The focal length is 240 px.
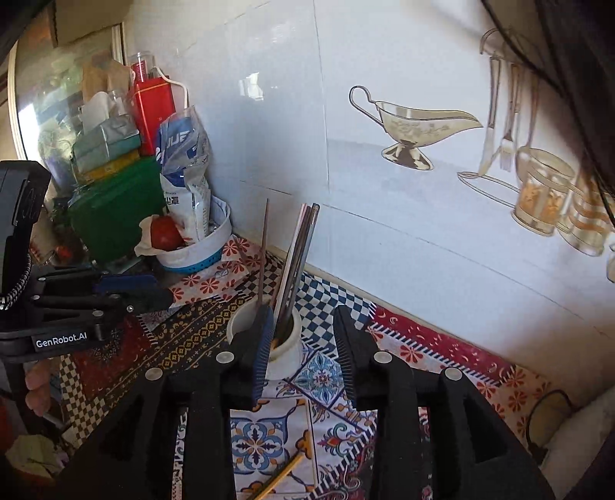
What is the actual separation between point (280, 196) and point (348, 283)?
176 millimetres

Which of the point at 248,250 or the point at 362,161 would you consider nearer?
the point at 362,161

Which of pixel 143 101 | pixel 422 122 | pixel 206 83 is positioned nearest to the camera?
pixel 422 122

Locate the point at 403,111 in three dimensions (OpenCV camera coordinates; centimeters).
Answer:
(9.7, -13.4, 17.8)

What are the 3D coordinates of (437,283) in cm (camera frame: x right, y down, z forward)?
(17.0, 3.7, 25.8)

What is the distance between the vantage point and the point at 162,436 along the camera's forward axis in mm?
43

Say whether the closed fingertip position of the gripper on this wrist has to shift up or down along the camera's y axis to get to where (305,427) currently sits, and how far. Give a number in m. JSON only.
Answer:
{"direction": "down", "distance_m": 0.187}

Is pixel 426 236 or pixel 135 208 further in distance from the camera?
pixel 135 208

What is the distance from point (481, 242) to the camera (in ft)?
0.63

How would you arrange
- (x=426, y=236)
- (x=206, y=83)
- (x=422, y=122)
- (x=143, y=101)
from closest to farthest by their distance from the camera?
(x=422, y=122) → (x=426, y=236) → (x=206, y=83) → (x=143, y=101)

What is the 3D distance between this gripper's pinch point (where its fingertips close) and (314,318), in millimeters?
260

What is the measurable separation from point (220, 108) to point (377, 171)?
0.29 metres

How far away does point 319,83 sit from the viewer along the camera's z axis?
213mm

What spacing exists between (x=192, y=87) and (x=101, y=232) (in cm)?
37.3

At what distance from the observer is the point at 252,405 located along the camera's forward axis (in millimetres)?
61

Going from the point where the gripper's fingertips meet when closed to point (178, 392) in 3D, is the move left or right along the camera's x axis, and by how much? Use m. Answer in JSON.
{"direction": "left", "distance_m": 0.040}

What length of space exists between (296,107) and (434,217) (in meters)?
0.20

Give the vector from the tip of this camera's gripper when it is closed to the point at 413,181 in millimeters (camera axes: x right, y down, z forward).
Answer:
(115, -111, 87)

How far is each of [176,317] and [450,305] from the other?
1.513ft

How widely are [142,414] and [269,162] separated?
351 mm

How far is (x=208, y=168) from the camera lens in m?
0.47

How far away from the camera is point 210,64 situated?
0.941ft

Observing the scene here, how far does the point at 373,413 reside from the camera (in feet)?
0.82

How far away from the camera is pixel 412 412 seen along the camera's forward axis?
2.01 inches

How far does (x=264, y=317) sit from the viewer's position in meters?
0.11

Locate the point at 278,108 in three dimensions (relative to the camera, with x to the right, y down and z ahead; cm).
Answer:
(-2.9, -19.2, 27.1)

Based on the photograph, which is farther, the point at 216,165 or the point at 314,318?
the point at 216,165
